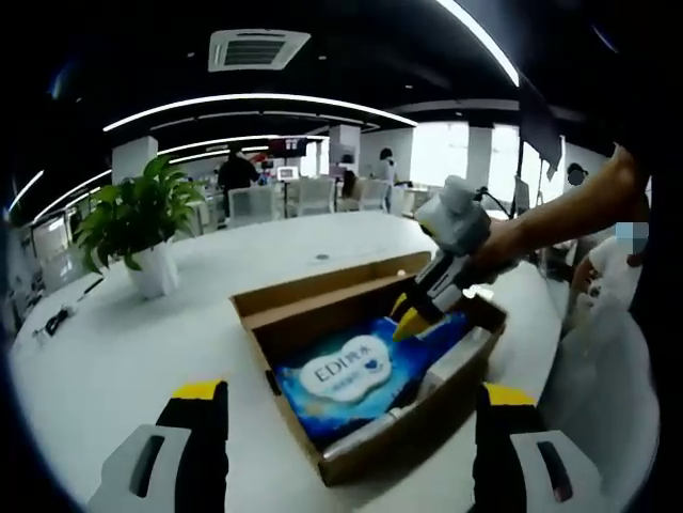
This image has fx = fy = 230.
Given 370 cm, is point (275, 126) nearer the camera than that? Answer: no
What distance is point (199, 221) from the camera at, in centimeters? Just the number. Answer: 256.7
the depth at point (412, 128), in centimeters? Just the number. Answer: 454.0
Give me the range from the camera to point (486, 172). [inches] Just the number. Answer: 142.8
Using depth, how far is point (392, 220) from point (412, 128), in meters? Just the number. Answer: 4.991
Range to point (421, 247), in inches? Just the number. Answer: 30.3
